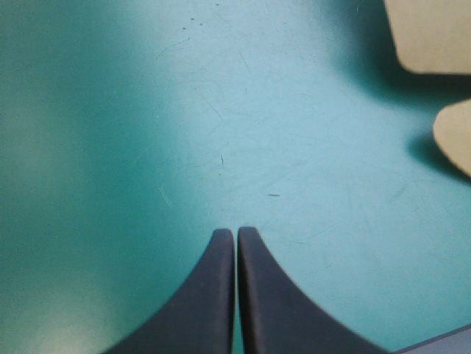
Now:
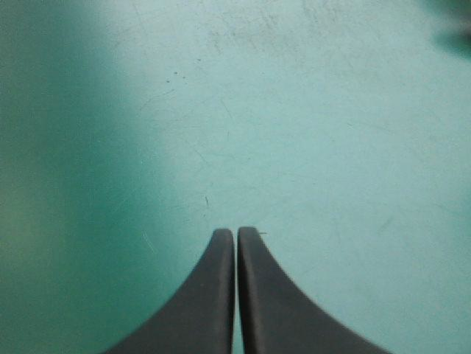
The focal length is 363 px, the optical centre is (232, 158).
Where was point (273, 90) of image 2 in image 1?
[295, 43]
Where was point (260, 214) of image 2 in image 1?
[274, 177]
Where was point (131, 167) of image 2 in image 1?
[147, 121]
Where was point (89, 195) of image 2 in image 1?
[106, 147]
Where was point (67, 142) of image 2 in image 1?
[82, 91]
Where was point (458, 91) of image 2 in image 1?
out of view
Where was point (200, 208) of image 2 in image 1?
[215, 167]
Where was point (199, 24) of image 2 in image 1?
out of view
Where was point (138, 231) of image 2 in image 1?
[155, 186]
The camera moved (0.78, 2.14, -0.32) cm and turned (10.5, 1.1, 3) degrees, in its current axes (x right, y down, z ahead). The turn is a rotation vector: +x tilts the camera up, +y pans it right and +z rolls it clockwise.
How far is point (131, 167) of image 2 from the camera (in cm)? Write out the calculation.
Match in image 1: (147, 121)
Lens distortion: small
Corrected for the turn = (147, 121) rotated by (-10.5, -1.1, -3) degrees = (140, 192)
Disparity in y = 192 - 167 = 25 px
Pixels from centre = 192 - 158 = 34 px
Depth = (focal length * move down - pixels from centre * move ahead) / disparity = (363 * 2.14 - 34 * (-0.32)) / 25 = (776.82 - (-10.88)) / 25 = 787.7 / 25 = 31.5 cm
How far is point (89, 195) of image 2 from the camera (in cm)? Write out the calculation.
Match in image 1: (106, 147)
Lens distortion: small
Corrected for the turn = (106, 147) rotated by (-10.5, -1.1, -3) degrees = (98, 221)
Disparity in y = 221 - 195 = 26 px
Pixels from centre = 221 - 158 = 63 px
Depth = (focal length * move down - pixels from centre * move ahead) / disparity = (363 * 2.14 - 63 * (-0.32)) / 26 = (776.82 - (-20.16)) / 26 = 796.98 / 26 = 30.7 cm
